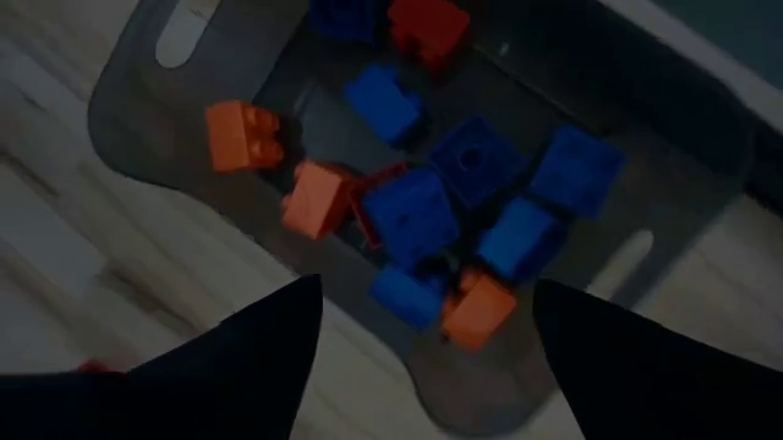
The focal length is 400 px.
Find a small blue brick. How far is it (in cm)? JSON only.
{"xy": [477, 163], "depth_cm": 17.7}
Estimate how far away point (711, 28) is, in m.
0.175
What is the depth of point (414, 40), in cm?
17.7
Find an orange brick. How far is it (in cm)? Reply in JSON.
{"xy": [242, 126], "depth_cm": 18.8}
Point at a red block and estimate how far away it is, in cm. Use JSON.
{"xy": [431, 23], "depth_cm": 16.8}
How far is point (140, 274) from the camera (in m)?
0.253
